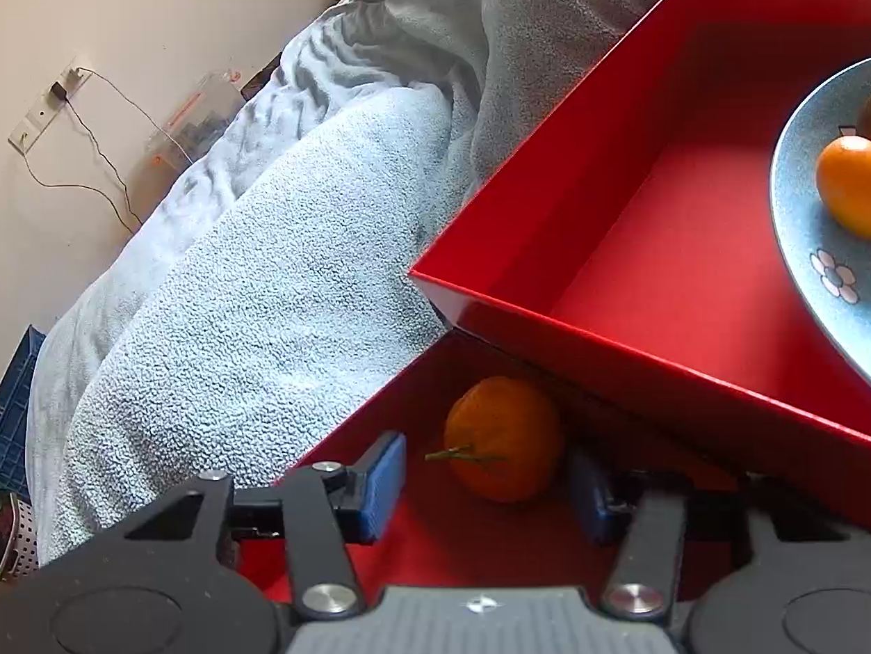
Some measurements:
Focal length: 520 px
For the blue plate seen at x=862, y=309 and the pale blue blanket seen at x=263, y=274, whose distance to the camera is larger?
pale blue blanket

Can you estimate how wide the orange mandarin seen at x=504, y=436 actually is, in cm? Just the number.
3.7

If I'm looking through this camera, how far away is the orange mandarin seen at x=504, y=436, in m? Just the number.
0.143

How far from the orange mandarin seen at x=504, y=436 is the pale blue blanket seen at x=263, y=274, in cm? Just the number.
17.3

